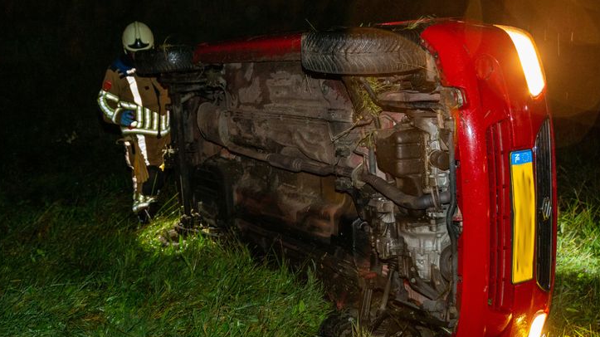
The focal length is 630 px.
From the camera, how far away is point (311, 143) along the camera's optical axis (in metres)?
3.45

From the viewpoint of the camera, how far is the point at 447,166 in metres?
2.66

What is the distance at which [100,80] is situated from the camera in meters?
8.33

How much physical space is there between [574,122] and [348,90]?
5.47 meters

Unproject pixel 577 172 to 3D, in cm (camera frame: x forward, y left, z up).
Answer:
(536, -234, -3)

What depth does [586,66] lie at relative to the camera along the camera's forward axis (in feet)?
30.0

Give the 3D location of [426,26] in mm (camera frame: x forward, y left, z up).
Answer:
(2682, -538, 603)

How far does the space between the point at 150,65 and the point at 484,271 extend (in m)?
2.75

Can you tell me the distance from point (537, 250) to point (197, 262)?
1992 mm

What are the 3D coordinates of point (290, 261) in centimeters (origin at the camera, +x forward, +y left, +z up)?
(376, 5, -55)

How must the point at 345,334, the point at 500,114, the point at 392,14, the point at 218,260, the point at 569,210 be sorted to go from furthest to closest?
1. the point at 392,14
2. the point at 569,210
3. the point at 218,260
4. the point at 345,334
5. the point at 500,114

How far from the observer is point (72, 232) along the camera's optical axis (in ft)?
14.1

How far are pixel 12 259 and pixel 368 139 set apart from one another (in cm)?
229

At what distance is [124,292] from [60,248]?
82 cm

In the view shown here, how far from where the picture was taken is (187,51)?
14.0 ft

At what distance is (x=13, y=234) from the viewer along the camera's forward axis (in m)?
4.24

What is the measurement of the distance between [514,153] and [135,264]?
2.33 meters

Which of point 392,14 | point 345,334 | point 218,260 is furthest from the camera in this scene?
point 392,14

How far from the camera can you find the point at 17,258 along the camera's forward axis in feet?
12.4

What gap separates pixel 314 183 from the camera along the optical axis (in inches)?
147

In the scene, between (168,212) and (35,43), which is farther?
(35,43)

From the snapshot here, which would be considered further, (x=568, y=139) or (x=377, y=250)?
(x=568, y=139)

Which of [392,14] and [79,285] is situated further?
[392,14]
